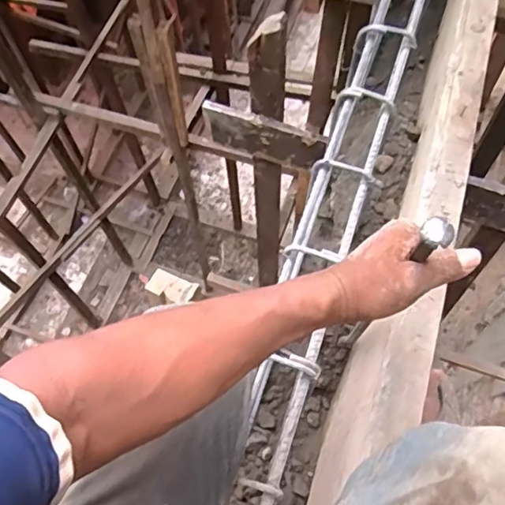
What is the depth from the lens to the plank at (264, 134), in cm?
133.7
